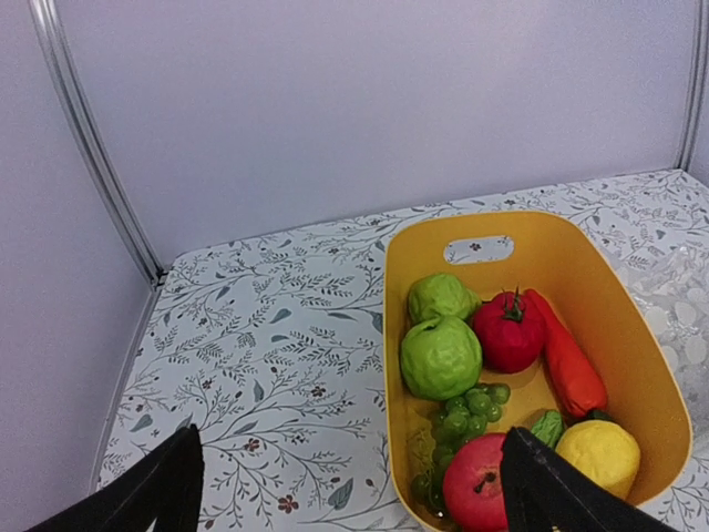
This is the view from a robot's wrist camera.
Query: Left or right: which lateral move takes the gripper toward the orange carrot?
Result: Right
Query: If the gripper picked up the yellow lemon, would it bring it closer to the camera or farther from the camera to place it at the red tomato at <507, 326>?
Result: Farther
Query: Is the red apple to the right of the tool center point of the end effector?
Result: Yep
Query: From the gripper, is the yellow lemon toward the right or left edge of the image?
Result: Right
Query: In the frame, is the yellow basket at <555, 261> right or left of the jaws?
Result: Right
